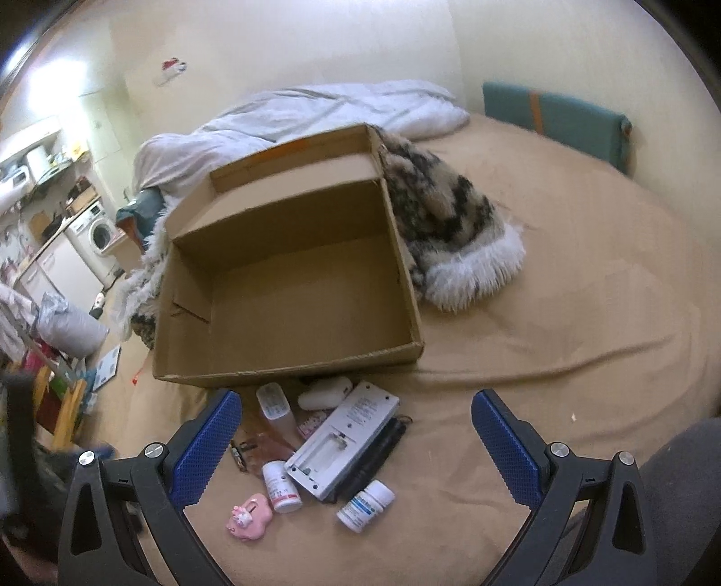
1. Determine the distance from the open brown cardboard box at pixel (288, 288) to the tan bedsheet at pixel (563, 315). I need it in centimetres. Digits only.
35.6
2. quick q: the open brown cardboard box at pixel (288, 288) under 20 centimetres from the cam? Yes or no?
No
3. The tan bedsheet at pixel (563, 315): less than 50 centimetres from camera? Yes or no?
Yes
